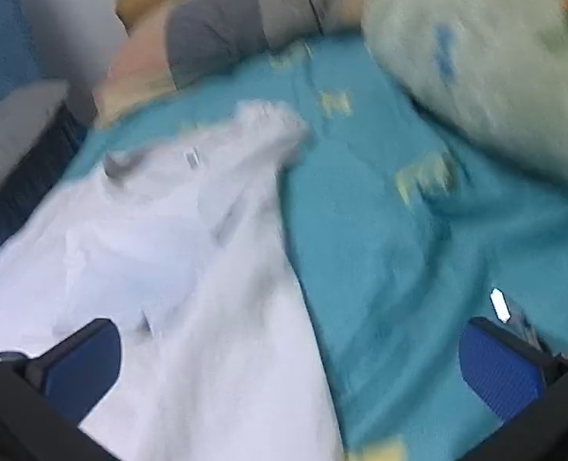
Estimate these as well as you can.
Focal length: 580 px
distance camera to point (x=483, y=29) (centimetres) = 37.6
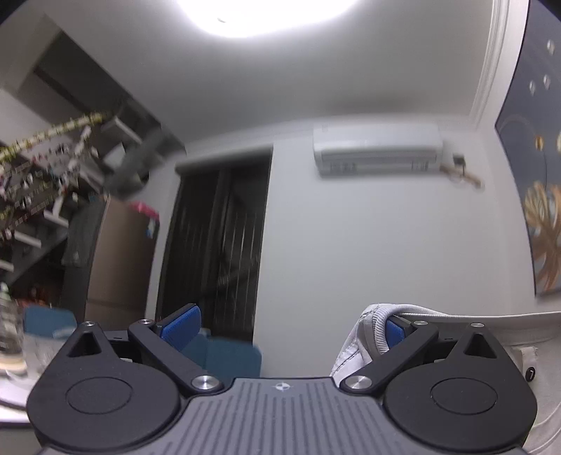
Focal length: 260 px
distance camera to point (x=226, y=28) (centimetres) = 100.8
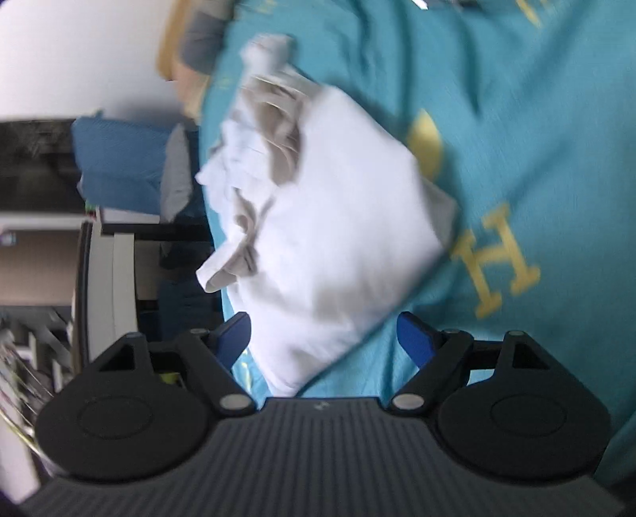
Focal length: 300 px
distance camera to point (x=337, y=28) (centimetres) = 23.1
